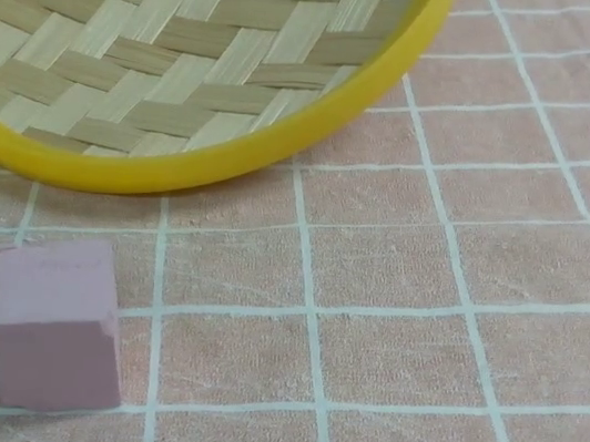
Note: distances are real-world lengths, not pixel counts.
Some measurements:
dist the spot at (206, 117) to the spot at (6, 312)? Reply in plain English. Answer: The actual distance between the spot at (206, 117) and the spot at (6, 312) is close to 14.5 cm.
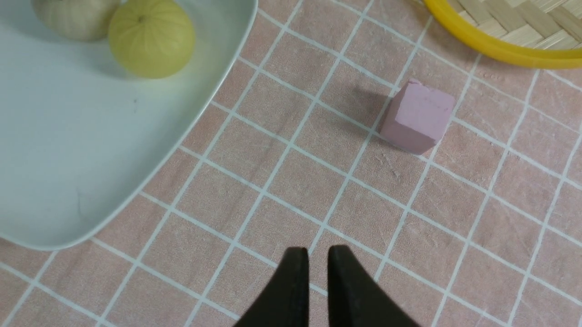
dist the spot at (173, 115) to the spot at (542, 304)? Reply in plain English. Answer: The actual distance between the spot at (173, 115) and the spot at (542, 304) is close to 29.5 cm.
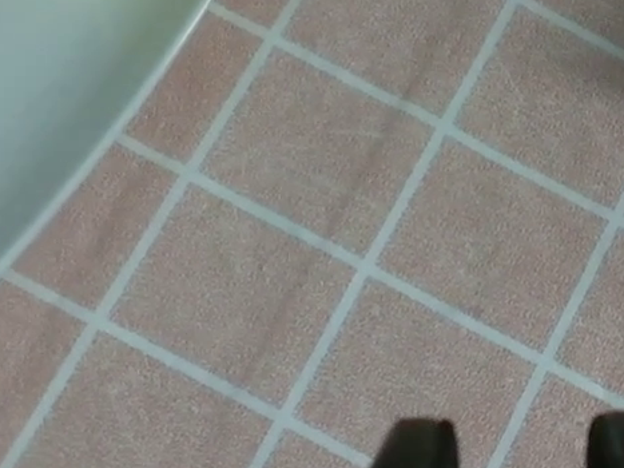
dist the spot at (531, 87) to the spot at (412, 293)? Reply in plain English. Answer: The actual distance between the spot at (531, 87) and the spot at (412, 293) is close to 6.2 cm.
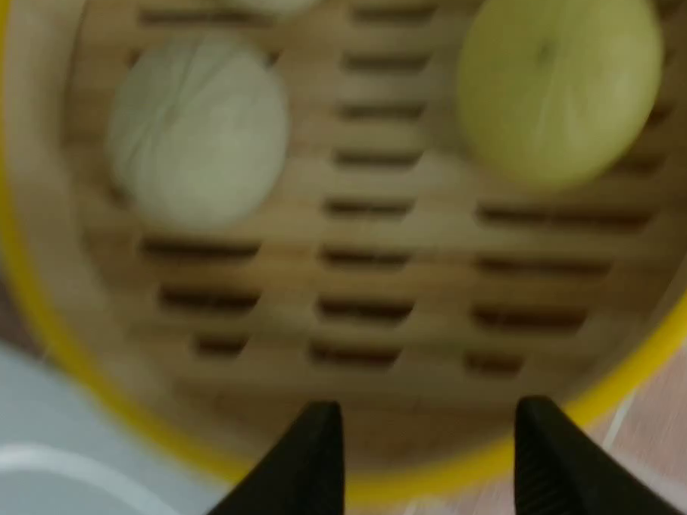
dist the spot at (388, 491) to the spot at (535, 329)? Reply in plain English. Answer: The actual distance between the spot at (388, 491) and the spot at (535, 329) is close to 6.4 cm.
